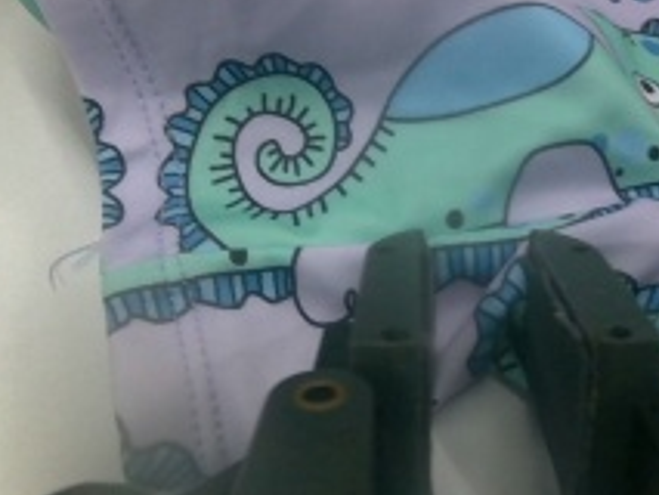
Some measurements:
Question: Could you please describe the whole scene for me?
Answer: A piece of pale lavender fabric printed with green and blue cartoon creatures, one with a spiral tail, lies on a plain, light surface. Two dark gripper fingers reach in from the bottom of the view, over the fabric. The fabric has lines of stitching near its left edge and a loose thread sticking out.

Question: Say the depth of the point at (140, 471). In cm, please.
Answer: 9

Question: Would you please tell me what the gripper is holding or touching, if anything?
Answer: The gripper's fingers appear to be at the printed fabric, though it isn't clear whether they have a firm hold on it.

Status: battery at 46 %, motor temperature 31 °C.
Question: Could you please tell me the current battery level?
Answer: The battery is at 46 %.

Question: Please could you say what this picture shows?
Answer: It shows a close-up of dark gripper fingers over a lavender cloth with a green and blue cartoon print.

Question: Work out how far the cloth at pixel (505, 47) is from the camera's viewpoint. In cm, please.
Answer: 11

Question: Need depth of the point at (17, 85) from the camera. In cm, please.
Answer: 16

